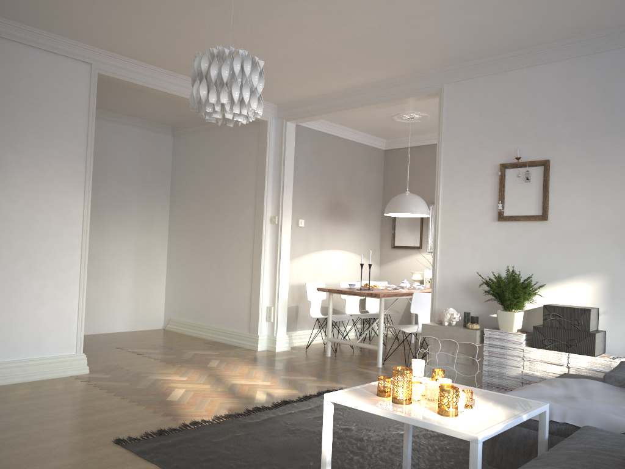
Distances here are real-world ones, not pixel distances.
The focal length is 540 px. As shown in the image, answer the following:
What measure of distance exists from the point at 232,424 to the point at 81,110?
9.70ft

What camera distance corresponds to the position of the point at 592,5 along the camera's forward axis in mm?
3478

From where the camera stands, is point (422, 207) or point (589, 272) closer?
point (589, 272)

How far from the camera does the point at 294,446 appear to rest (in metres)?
3.09

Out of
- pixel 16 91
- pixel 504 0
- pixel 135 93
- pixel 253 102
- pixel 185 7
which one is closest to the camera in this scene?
pixel 253 102

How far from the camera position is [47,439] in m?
3.06

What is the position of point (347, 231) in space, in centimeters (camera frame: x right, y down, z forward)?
(47, -16, 726)

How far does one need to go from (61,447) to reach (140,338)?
12.2 feet

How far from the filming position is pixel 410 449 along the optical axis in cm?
281

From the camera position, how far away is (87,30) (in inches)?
167

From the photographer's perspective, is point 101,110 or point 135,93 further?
point 101,110

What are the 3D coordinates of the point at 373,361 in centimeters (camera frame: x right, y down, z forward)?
(65, 126, 578)

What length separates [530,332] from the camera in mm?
4086

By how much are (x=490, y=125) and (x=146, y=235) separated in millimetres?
4715

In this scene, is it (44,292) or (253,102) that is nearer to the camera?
(253,102)

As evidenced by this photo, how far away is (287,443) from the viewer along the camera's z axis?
3.14m

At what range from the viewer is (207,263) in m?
6.87

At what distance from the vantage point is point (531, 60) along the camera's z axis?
14.0 ft

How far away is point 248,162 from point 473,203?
2.87 m

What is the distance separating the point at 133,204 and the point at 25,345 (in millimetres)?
3094

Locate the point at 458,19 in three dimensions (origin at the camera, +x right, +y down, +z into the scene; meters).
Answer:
(1.02, -1.56, 3.77)

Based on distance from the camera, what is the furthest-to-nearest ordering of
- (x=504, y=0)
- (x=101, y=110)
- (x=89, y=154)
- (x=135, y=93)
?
(x=101, y=110) → (x=135, y=93) → (x=89, y=154) → (x=504, y=0)

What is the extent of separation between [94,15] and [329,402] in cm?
332
